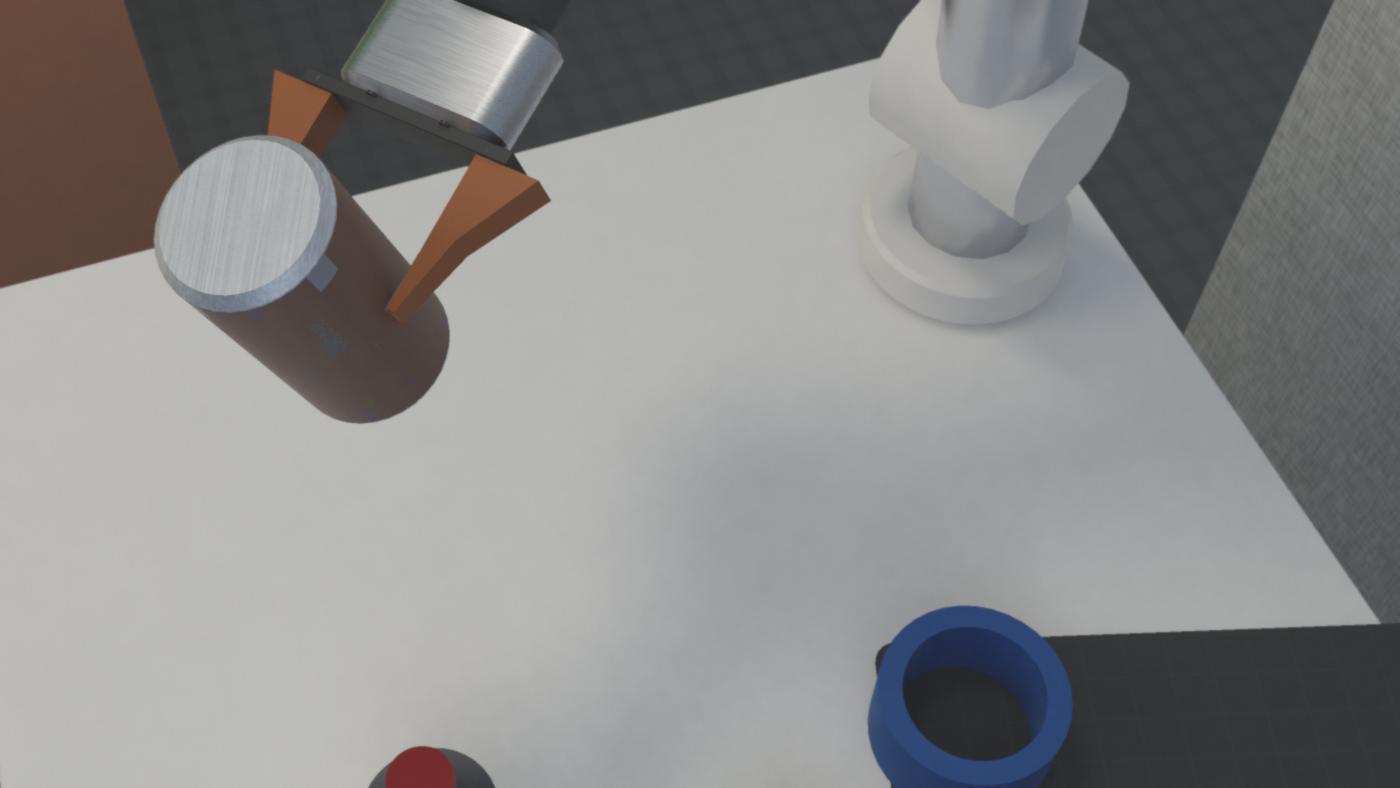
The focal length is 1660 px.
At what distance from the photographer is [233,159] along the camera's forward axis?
56.7cm

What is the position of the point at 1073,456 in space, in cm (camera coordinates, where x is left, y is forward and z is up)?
(-22.7, 101.1, -3.8)

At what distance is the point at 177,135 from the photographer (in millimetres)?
2255

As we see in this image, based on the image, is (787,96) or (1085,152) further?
(787,96)

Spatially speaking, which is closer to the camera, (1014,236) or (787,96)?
(1014,236)

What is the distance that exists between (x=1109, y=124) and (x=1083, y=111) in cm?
5.5

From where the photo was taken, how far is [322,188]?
0.56 metres

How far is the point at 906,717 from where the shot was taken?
2.809ft

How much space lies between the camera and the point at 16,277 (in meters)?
1.89

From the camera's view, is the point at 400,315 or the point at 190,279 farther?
the point at 400,315

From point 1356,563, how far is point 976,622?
843mm

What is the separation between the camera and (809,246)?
1.10 m

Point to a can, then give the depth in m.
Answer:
(299, 278), 0.550 m

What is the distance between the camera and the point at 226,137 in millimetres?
2255

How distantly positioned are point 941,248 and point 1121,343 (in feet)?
0.43

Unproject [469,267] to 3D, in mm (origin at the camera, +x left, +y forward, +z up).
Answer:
(150, 1080, 82)

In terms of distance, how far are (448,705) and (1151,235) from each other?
154.3 centimetres

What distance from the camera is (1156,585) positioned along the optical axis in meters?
0.96
